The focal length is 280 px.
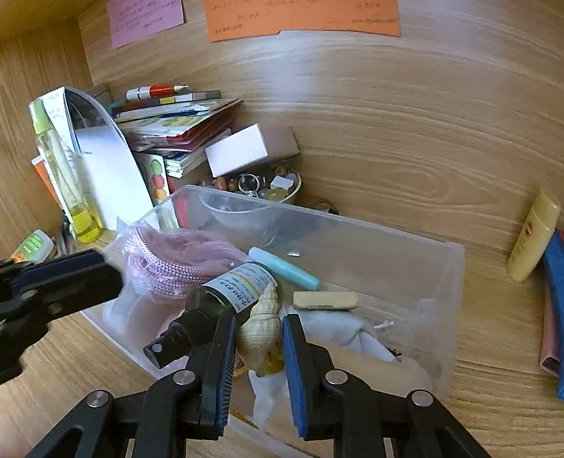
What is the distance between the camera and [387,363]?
11.8 cm

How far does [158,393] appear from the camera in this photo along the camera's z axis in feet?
0.206

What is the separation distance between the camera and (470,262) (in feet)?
0.854

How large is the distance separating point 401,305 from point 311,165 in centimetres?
18.4

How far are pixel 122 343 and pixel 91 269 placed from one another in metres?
0.051

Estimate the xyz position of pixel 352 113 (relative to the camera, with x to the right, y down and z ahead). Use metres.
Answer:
(0.074, -0.120, 0.270)

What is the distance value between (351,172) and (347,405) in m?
0.275

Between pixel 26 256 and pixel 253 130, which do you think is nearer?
pixel 253 130

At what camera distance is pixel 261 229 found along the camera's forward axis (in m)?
0.266

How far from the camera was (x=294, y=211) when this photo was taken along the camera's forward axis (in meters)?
0.223

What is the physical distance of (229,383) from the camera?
7.8 centimetres

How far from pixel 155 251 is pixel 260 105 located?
0.214m

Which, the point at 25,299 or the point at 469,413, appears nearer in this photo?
the point at 25,299

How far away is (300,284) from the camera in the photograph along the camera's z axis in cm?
22.6

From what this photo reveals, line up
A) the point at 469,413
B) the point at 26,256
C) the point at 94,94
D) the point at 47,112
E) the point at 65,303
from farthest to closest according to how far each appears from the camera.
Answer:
the point at 94,94 > the point at 26,256 > the point at 47,112 > the point at 469,413 > the point at 65,303

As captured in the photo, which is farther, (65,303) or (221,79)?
(221,79)

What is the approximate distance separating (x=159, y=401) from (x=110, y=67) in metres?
0.479

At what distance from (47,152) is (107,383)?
0.924 ft

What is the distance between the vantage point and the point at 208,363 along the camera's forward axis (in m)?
0.080

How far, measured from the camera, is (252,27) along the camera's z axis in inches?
9.75

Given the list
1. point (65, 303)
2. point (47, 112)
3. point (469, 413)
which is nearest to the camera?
point (65, 303)

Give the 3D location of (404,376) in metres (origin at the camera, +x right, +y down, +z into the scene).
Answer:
(0.058, 0.066, 0.108)

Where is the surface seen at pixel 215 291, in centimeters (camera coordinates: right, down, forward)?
(-3.6, 3.4, 14.8)
